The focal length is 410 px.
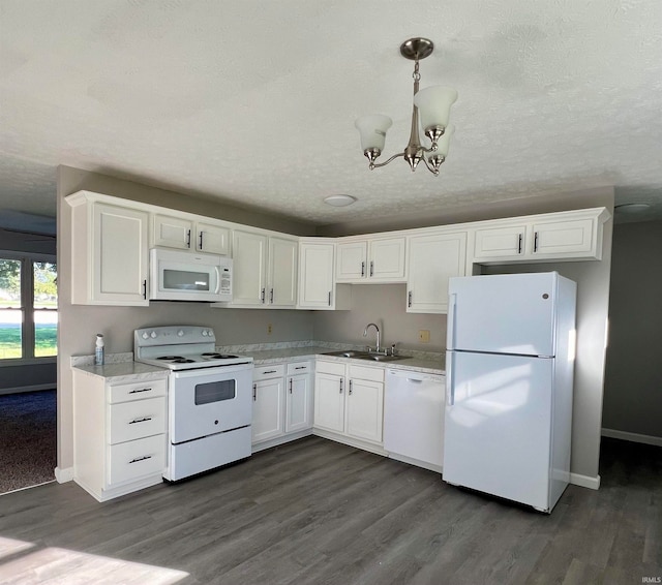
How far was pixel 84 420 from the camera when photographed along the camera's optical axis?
3070 millimetres

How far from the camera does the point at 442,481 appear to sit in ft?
11.1

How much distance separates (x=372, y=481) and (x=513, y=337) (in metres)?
1.60

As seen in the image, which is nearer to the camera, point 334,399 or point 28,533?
point 28,533

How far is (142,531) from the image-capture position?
2510 mm

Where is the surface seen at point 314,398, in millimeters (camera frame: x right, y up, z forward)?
(-169, -1121, 4371)

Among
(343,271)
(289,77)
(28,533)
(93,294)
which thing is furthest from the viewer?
(343,271)

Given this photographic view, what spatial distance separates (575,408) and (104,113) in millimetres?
3962

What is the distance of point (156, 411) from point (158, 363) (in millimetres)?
395

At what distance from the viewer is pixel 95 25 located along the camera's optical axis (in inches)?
59.1

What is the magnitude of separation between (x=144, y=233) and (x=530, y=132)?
2.81 m

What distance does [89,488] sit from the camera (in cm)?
299

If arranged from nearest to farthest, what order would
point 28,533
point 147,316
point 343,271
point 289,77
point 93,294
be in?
point 289,77 < point 28,533 < point 93,294 < point 147,316 < point 343,271

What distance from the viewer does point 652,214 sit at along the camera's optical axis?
13.7 feet

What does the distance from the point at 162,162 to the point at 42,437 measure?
315cm

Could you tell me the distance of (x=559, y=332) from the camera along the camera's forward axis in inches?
114

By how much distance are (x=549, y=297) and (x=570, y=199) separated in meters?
1.20

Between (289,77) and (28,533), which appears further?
(28,533)

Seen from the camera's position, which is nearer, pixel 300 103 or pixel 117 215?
pixel 300 103

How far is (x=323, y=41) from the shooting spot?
61.6 inches

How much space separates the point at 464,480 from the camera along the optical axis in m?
3.13

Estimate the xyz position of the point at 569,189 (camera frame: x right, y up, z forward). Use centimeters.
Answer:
(196, 85, 340)

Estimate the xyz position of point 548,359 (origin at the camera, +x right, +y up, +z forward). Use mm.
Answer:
(1464, -449, 2781)
